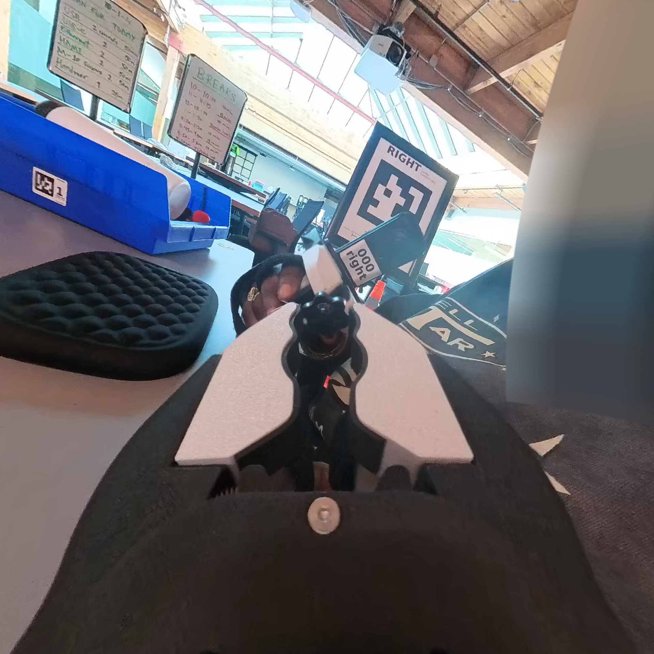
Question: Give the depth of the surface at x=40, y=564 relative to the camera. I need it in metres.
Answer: 0.088 metres

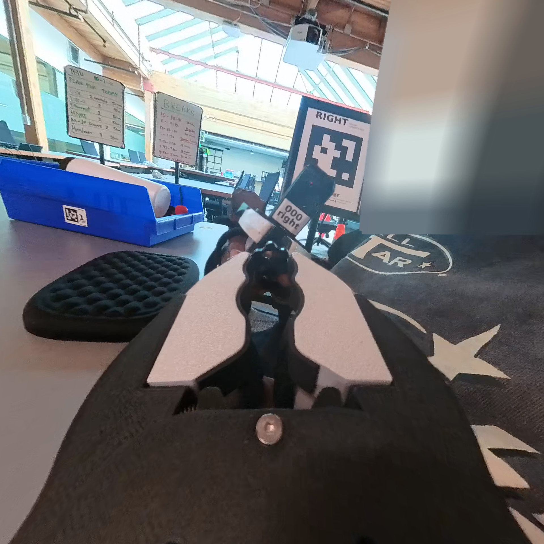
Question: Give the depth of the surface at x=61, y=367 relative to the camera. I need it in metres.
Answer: 0.154 metres

